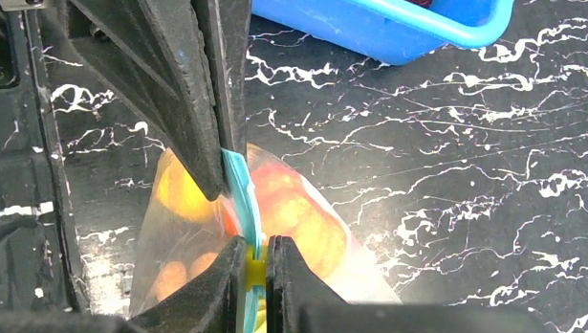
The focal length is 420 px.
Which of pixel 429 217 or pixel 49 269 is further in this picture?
pixel 429 217

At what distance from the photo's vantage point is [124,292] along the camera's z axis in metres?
0.363

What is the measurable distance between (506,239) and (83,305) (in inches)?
17.38

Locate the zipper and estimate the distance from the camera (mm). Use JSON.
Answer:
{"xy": [244, 201], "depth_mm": 139}

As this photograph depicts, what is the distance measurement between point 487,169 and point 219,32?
429mm

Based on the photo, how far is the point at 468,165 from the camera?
47.1cm

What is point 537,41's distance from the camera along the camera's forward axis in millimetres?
529

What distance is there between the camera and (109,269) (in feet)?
1.195

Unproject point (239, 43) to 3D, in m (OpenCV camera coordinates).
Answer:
(-0.017, -0.038, 0.130)

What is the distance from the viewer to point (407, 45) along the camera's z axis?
0.414 m

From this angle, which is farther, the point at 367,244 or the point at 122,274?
the point at 367,244

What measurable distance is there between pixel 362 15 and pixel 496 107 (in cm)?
21.9

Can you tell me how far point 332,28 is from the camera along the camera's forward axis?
0.422m

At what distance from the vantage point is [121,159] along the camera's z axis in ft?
1.263

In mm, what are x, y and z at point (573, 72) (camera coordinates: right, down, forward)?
(349, -117, 533)

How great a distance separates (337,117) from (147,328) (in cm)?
38.9

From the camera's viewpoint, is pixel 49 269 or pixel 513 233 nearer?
pixel 49 269

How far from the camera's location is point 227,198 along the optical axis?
14.7 centimetres
